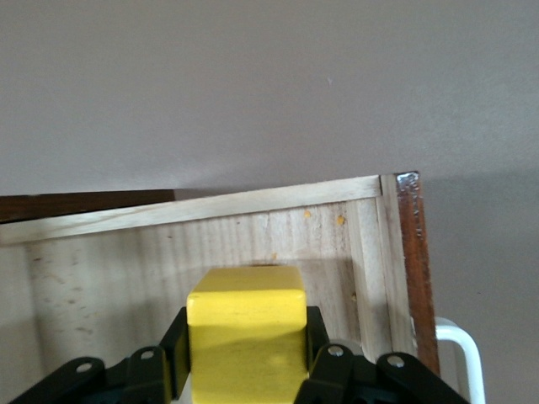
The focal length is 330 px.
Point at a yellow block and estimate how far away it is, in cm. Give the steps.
Location: (247, 325)
Edge pixels: (189, 340), (307, 332)
Size in pixels = √((307 - 189)² + (340 - 332)²) = 118 px
Actual size ≈ 5.0 cm
Distance from the camera = focal length × actual size / size in pixels = 330 × 5.0 / 118 = 14.0 cm
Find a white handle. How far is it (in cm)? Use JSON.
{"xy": [463, 354], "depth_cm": 15.8}
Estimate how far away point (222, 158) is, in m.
0.304
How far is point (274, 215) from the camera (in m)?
0.195
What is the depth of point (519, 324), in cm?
27.1
